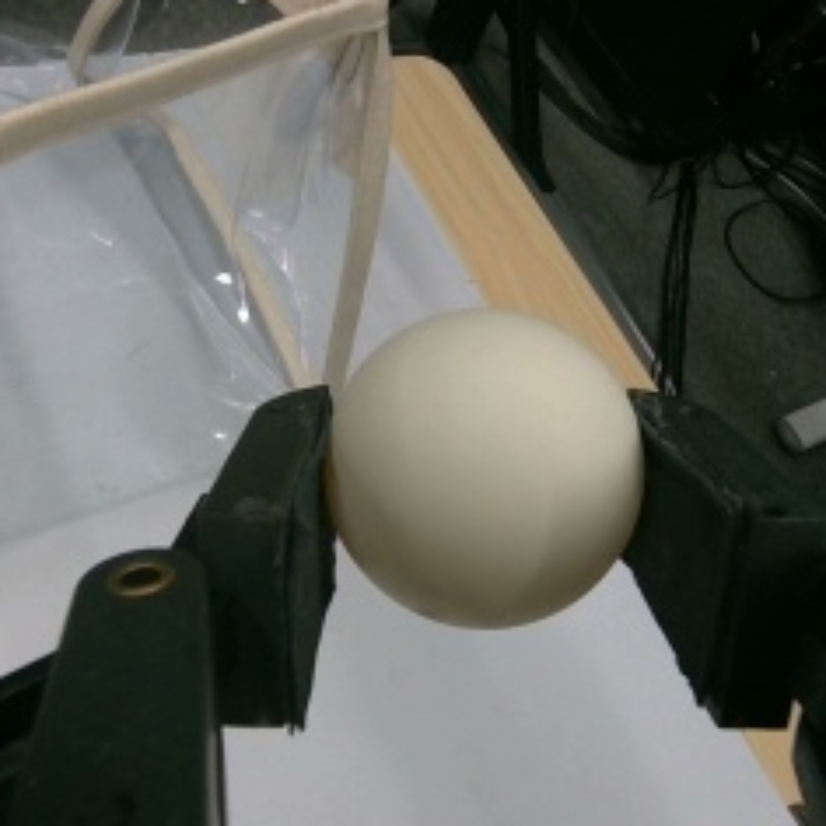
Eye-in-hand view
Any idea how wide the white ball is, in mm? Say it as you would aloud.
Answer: thirty-seven millimetres
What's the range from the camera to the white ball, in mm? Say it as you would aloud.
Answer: eighty-five millimetres
